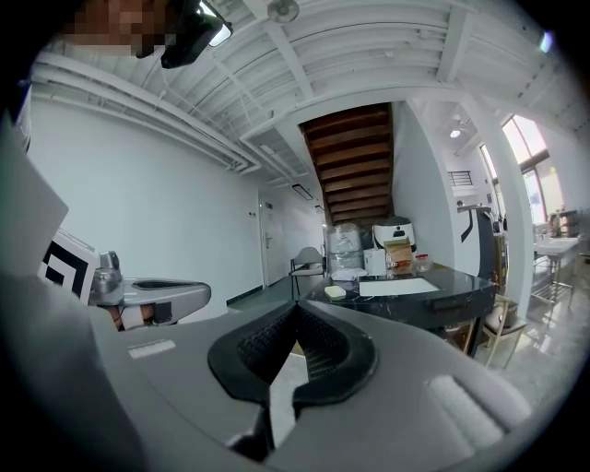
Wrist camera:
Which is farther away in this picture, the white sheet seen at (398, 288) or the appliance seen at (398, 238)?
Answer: the appliance
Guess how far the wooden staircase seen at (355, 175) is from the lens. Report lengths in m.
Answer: 2.303 m
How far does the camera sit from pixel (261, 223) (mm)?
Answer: 2912 mm
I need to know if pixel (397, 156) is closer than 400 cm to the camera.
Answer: yes
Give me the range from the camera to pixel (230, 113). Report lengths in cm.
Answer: 143.4 cm
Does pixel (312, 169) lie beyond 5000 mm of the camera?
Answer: no
